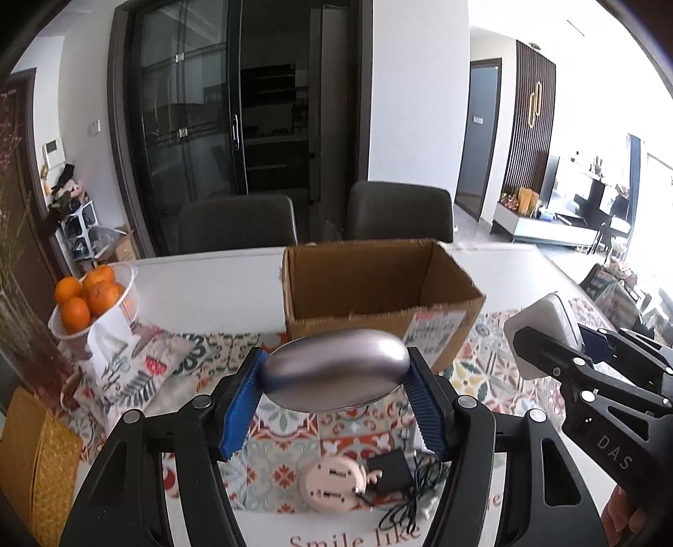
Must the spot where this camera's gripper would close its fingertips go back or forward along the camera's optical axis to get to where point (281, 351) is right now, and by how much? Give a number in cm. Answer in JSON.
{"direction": "back", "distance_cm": 3.6}

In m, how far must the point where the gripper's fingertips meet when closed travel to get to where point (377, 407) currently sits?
0.245

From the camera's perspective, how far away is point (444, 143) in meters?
1.272

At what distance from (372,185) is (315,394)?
823mm

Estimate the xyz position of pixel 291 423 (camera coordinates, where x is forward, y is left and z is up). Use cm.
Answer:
(30.6, 5.6, -18.2)

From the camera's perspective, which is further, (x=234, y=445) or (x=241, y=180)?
(x=241, y=180)

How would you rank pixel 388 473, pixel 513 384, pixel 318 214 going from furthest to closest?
1. pixel 318 214
2. pixel 513 384
3. pixel 388 473

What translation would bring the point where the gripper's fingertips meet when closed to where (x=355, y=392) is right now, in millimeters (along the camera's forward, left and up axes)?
(-39, -8, -5)

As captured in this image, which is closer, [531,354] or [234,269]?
[531,354]

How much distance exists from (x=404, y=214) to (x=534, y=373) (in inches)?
30.70

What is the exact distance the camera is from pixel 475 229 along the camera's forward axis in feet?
8.592

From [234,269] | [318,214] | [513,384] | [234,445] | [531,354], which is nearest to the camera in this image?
[234,445]

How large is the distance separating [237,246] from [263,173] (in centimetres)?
274.3

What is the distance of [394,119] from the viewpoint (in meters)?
1.173

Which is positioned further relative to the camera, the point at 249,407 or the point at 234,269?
the point at 234,269

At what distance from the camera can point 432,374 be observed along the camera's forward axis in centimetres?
9.1

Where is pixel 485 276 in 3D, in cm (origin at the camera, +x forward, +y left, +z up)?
(58.1, -38.8, 2.6)

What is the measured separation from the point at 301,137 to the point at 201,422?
335.2cm

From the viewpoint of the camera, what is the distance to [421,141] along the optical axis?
1.262 meters

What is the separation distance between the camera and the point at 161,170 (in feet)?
4.124

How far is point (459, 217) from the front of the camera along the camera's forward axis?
2866mm

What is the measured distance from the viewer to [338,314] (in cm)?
44.6

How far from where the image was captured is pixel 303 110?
2697 millimetres

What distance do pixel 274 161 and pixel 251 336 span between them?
3089mm

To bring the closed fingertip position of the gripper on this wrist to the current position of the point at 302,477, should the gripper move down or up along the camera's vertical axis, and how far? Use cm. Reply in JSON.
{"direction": "down", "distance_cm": 17.6}

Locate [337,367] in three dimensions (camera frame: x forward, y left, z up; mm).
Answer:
(90, -1, -29)

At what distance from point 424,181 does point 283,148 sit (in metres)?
2.158
